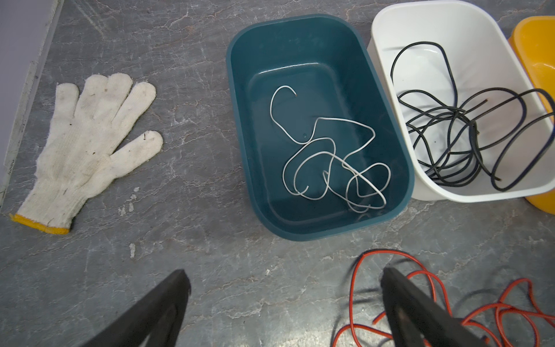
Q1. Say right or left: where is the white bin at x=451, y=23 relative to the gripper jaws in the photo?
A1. Right.

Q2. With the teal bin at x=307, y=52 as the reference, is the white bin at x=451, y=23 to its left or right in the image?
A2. Right.

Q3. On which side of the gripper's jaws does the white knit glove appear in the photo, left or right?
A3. Left.

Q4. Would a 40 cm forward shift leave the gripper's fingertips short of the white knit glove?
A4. No.

